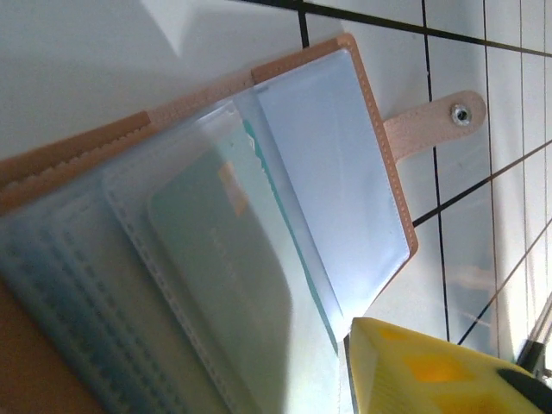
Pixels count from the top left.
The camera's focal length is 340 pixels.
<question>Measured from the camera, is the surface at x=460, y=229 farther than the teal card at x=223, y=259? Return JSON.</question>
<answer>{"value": true}</answer>
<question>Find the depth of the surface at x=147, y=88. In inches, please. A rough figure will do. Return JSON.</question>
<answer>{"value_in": 3}</answer>
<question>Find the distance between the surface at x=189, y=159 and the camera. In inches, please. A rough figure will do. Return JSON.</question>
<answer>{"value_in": 3}</answer>
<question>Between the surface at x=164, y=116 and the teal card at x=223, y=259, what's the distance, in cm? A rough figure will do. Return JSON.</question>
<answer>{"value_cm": 4}</answer>
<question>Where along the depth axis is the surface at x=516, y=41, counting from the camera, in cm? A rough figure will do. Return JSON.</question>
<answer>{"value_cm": 30}</answer>
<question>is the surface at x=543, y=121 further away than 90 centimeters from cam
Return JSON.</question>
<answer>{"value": false}</answer>
